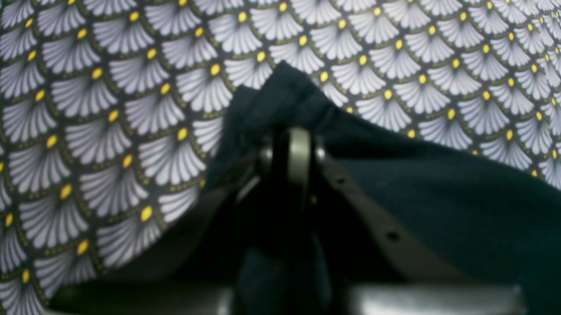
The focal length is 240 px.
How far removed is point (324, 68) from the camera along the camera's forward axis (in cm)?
17.7

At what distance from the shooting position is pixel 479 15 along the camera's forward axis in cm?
18.7

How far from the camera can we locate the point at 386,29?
0.605ft

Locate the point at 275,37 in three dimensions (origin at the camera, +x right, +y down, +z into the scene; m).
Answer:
(-0.007, -0.092, 0.178)

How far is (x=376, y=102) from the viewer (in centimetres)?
17.3

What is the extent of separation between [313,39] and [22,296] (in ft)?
0.82

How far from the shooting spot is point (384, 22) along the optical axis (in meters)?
0.18

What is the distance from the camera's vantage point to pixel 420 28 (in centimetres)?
18.5

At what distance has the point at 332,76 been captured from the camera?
0.578 ft

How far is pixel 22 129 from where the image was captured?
0.16 metres

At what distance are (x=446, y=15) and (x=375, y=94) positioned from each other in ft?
0.30

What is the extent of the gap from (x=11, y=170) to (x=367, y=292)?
22.2cm

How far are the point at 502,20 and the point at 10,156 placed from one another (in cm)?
37.3

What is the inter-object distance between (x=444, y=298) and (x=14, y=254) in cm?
22.2

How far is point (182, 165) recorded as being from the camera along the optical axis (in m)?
0.16

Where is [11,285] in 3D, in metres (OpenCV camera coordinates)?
(-0.164, 0.075, 0.138)

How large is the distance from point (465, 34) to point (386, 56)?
6.7 centimetres

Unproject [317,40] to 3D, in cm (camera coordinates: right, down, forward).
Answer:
(2.4, -9.0, 18.0)
